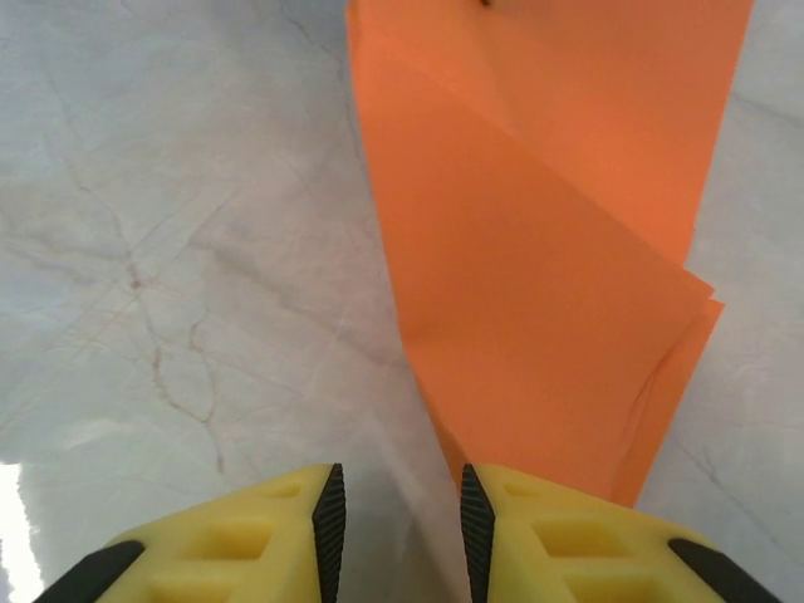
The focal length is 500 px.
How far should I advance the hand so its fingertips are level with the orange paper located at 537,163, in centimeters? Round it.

approx. 7 centimeters

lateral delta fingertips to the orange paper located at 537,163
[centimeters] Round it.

right: 4 centimeters

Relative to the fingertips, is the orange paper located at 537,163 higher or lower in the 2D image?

higher

